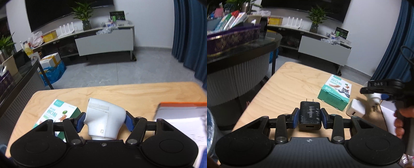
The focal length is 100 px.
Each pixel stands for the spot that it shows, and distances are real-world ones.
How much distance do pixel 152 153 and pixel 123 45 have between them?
3.372 ft

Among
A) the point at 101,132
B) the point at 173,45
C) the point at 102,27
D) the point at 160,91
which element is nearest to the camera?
the point at 101,132

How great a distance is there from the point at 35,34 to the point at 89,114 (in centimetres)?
158.5

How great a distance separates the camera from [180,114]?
5.31 inches

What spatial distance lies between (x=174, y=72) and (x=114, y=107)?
1.117 metres

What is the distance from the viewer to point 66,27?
112.1cm

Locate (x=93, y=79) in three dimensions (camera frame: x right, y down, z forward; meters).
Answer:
(-0.108, -0.115, 0.966)

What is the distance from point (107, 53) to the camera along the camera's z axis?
4.535ft

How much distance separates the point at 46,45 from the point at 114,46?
0.929 m

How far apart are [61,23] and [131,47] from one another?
1.109 meters

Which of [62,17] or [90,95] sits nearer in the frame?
[90,95]

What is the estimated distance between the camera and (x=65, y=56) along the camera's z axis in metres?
1.156

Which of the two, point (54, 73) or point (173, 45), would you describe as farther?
point (173, 45)

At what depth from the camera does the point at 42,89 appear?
524mm

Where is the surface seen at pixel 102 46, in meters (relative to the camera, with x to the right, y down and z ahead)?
(-0.018, -0.471, 0.937)

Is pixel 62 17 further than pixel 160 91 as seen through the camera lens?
Yes

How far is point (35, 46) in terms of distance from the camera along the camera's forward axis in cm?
102.6

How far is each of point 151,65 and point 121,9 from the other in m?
0.874

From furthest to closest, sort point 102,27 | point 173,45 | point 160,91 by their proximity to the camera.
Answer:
point 173,45 > point 102,27 > point 160,91

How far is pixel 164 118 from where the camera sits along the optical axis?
0.149 m

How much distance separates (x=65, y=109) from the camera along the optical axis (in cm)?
17.9

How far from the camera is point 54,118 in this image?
16.6 centimetres

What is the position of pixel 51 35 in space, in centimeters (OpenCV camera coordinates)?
(-76.4, -79.6, 106.7)
